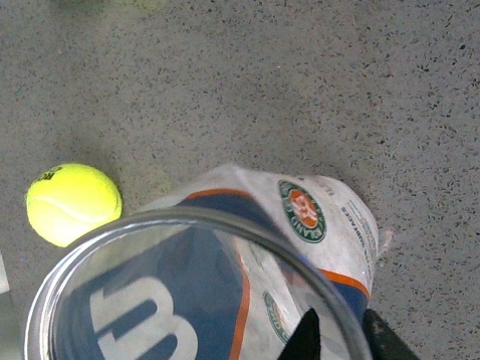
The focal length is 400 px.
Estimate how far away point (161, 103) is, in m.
0.315
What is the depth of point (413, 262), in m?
0.265
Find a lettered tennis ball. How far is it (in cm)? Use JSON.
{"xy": [72, 199], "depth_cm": 30.2}
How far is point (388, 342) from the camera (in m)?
0.084
